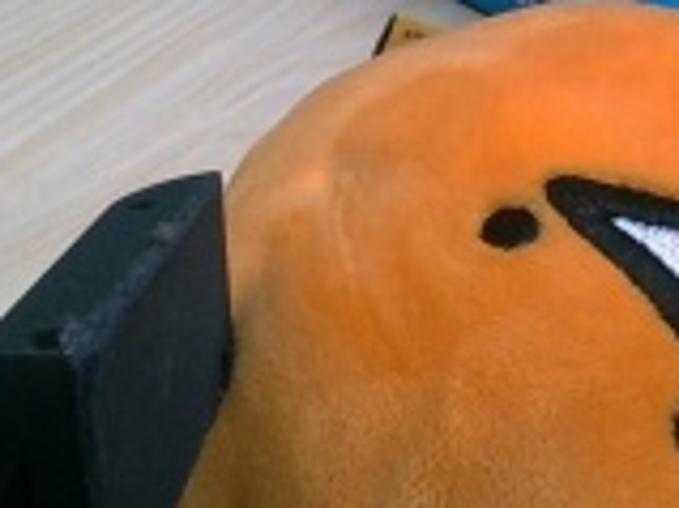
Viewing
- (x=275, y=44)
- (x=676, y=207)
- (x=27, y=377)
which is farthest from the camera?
(x=275, y=44)

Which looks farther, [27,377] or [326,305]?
[326,305]

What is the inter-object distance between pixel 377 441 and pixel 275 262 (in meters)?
0.023

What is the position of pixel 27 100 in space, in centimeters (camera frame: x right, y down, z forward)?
(-8.1, -4.1, 25.2)

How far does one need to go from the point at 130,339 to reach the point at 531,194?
4.2 cm

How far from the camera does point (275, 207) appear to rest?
10.4 centimetres

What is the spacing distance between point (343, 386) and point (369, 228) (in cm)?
1.6

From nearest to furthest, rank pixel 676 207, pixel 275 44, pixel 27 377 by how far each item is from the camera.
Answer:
pixel 27 377
pixel 676 207
pixel 275 44

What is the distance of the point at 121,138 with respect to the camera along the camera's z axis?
24.5cm

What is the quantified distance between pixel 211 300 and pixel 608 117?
4.5 cm

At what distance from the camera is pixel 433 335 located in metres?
0.089

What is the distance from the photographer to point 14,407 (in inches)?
2.69

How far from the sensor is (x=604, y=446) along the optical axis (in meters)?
0.084

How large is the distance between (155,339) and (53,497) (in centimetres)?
1.4

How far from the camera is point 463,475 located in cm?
8.4

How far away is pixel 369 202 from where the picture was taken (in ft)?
0.321

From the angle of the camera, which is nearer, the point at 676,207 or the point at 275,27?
the point at 676,207

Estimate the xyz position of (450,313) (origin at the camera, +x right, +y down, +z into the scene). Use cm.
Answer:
(1.1, 0.6, 9.0)

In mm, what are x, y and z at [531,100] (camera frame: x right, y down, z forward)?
(21, -17, 98)

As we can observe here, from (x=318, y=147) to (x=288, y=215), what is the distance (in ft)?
0.038

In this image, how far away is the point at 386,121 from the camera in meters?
0.104

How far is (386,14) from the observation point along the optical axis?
0.292 m
